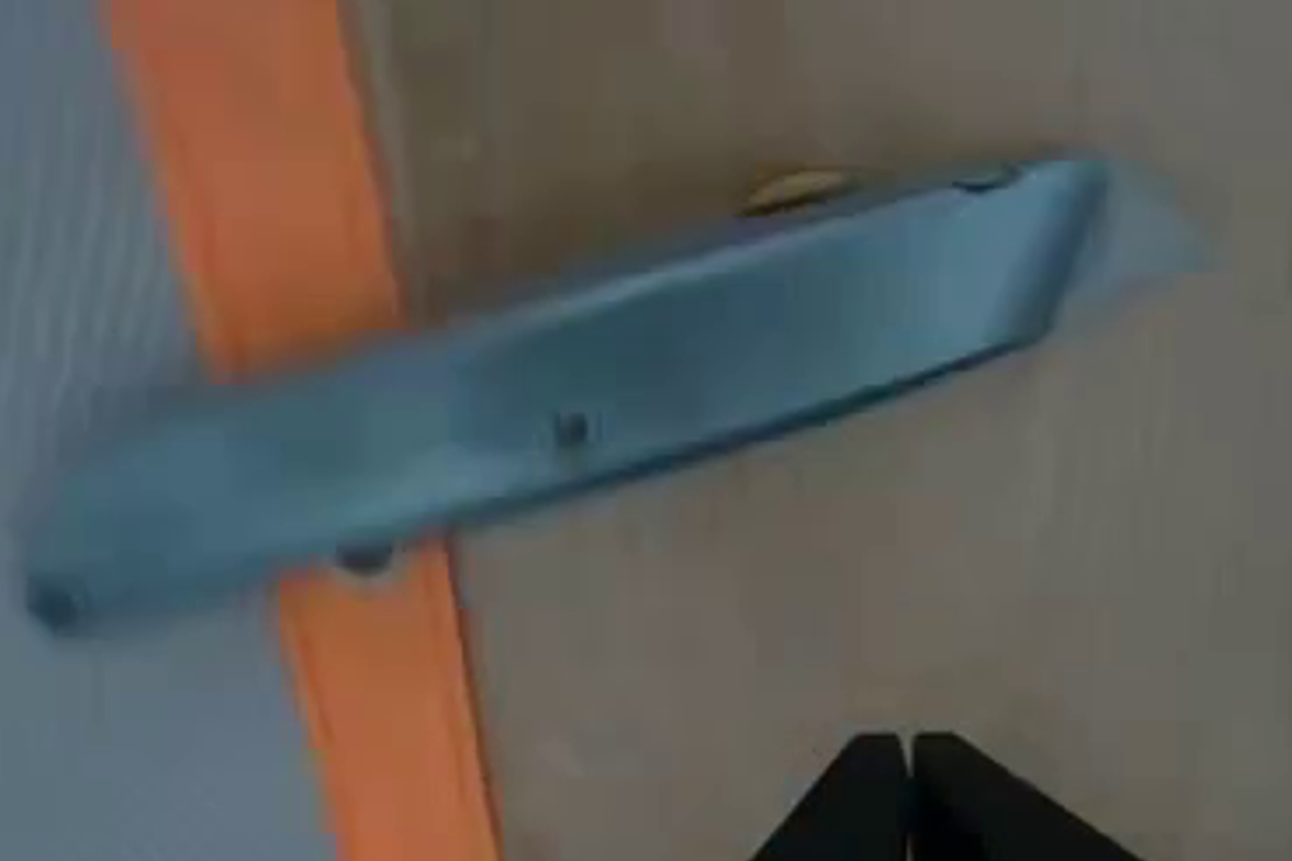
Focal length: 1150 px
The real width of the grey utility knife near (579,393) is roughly 2.8 cm.
